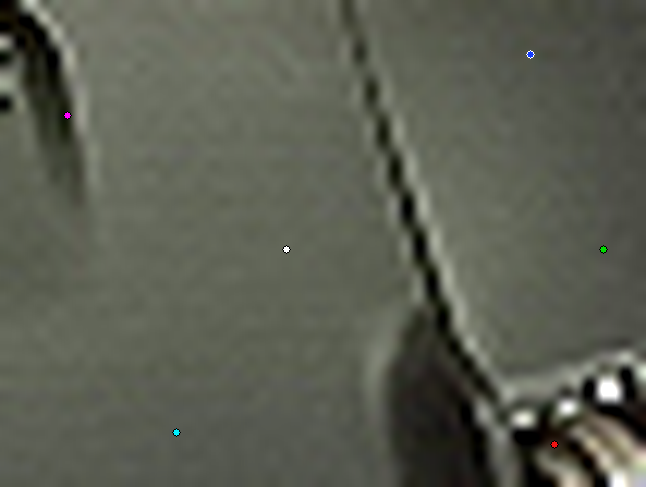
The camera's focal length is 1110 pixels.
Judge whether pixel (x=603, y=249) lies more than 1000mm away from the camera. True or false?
False
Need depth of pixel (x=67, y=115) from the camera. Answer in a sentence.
Pixel (x=67, y=115) appears at a camera distance of 448mm.
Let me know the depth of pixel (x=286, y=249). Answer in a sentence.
From the lens, pixel (x=286, y=249) is about 443mm away.
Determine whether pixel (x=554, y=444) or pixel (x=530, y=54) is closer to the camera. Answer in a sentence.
For pixel (x=554, y=444) versus pixel (x=530, y=54), closer to the camera is pixel (x=554, y=444).
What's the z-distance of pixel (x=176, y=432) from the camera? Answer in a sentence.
In camera coordinates, pixel (x=176, y=432) has a depth of 419mm.
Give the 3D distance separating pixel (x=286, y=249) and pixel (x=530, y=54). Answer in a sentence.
Pixel (x=286, y=249) and pixel (x=530, y=54) are 167mm apart.
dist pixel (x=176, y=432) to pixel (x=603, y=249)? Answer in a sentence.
As the crow flies, pixel (x=176, y=432) to pixel (x=603, y=249) is 204mm.
